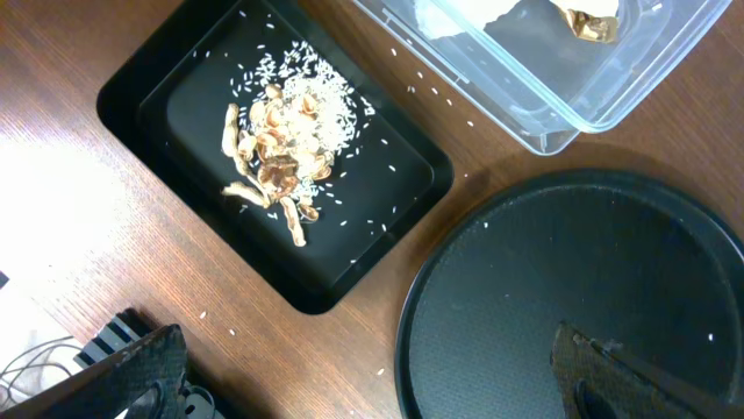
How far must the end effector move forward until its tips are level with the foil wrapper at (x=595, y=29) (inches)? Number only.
11.5
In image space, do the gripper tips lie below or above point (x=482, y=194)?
below
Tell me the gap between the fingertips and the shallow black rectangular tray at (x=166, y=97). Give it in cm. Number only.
35.4
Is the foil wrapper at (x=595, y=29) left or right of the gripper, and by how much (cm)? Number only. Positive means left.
-19.4
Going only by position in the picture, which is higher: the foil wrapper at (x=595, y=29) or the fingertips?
the foil wrapper at (x=595, y=29)
